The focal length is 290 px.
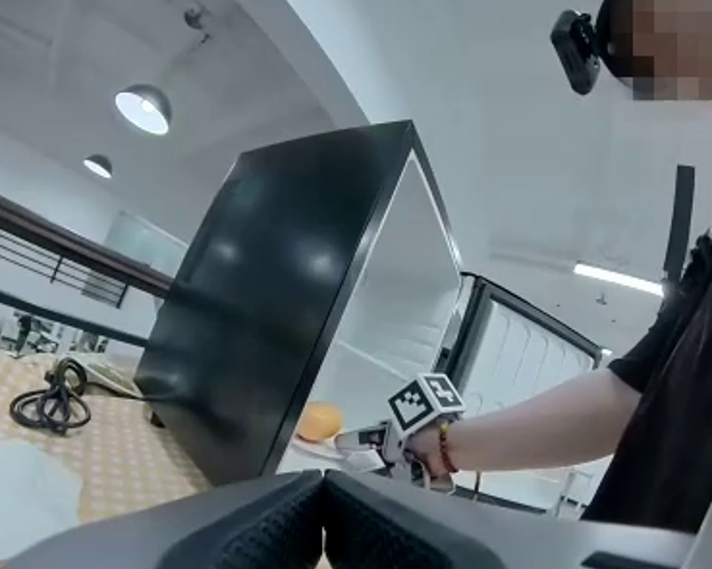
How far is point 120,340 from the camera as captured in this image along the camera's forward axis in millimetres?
749

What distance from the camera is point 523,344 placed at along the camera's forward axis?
2.015 ft

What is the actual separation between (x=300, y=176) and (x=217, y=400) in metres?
0.304

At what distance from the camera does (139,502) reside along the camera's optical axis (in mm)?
183

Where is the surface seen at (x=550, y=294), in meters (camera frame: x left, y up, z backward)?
(-3.546, -0.094, -4.908)

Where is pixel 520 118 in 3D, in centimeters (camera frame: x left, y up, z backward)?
(-162.8, 165.9, -259.8)

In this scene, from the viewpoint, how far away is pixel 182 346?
364 millimetres

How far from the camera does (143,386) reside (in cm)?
38.1

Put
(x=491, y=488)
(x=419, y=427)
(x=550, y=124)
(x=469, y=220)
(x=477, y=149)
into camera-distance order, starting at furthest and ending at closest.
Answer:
1. (x=469, y=220)
2. (x=477, y=149)
3. (x=550, y=124)
4. (x=491, y=488)
5. (x=419, y=427)

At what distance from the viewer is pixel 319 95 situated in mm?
1415

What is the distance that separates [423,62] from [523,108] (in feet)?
3.777

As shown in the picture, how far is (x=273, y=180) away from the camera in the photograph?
0.414m

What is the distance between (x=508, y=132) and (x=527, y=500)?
3.274 meters

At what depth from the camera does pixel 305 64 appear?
1249mm

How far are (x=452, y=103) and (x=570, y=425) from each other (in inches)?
120.56

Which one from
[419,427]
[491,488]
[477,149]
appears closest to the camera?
[419,427]

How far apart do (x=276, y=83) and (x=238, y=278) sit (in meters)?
3.001

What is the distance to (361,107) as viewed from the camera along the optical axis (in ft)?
4.707

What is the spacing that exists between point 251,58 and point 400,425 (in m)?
3.178

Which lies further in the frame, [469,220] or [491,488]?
[469,220]

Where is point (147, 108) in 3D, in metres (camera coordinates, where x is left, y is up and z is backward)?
(1.602, 1.478, -1.853)

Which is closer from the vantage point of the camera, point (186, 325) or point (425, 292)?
point (186, 325)
